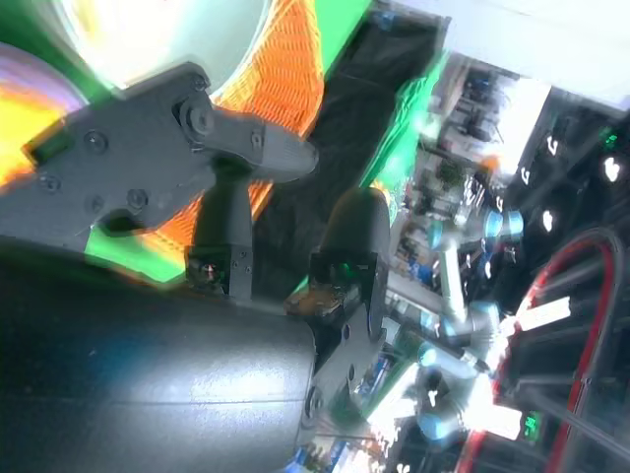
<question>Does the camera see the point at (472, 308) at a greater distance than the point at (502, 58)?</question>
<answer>no</answer>
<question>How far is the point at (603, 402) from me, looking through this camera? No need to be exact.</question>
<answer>about 3.4 meters</answer>
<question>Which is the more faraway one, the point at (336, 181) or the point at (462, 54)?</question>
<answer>the point at (462, 54)</answer>
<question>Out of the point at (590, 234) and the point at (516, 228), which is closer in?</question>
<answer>the point at (516, 228)</answer>
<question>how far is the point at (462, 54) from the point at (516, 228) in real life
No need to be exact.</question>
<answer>about 1.9 meters</answer>
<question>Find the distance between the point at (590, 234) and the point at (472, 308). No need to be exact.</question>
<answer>about 4.0 meters</answer>
